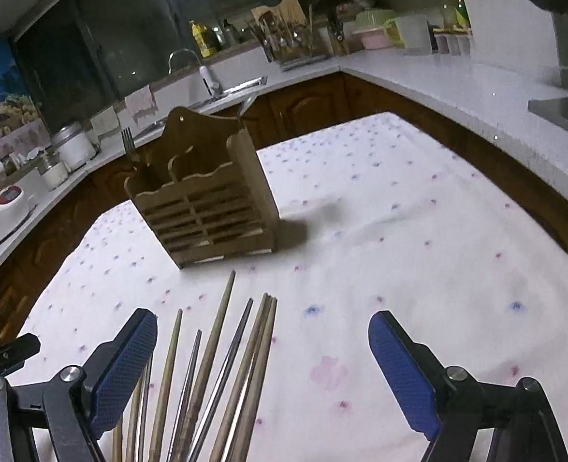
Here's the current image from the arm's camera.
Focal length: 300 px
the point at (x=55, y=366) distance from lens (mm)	279
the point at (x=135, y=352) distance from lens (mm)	87
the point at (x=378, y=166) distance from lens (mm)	419
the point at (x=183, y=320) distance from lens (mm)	296
